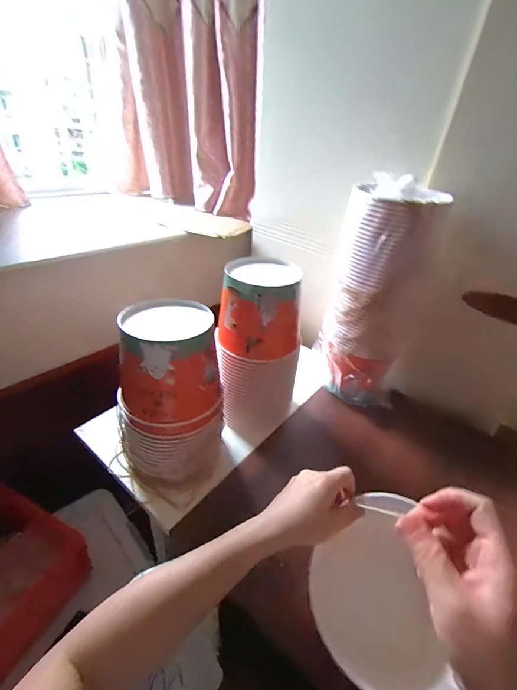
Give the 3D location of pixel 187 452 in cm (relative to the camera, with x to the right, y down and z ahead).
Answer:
(-11.7, 17.9, 54.4)

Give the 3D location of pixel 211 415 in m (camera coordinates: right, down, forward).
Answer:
(-0.074, 0.111, 0.516)

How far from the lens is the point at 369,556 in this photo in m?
0.437

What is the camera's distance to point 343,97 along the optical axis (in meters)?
0.802

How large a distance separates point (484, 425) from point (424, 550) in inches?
26.54

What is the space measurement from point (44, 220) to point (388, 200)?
1243 mm

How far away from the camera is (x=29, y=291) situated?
0.807m

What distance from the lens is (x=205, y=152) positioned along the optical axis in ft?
3.781

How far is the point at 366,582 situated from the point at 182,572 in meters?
0.257

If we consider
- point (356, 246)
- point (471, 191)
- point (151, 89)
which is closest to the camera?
point (356, 246)

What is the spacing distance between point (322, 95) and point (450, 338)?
678 millimetres

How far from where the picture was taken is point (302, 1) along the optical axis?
72.5cm

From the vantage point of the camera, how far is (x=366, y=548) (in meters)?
0.442

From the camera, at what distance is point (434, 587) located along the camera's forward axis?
7.80 inches

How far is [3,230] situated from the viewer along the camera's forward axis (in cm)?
109.7

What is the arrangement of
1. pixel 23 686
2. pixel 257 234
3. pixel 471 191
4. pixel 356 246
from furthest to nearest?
pixel 257 234 > pixel 471 191 > pixel 356 246 > pixel 23 686

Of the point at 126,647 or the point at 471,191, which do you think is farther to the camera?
the point at 471,191

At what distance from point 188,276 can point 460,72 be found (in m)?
0.826

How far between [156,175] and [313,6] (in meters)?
0.838

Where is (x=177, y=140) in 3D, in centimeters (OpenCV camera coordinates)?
(-33.0, -83.5, 134.2)

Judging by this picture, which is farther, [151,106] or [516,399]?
[151,106]

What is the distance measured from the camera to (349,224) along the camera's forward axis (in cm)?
62.0
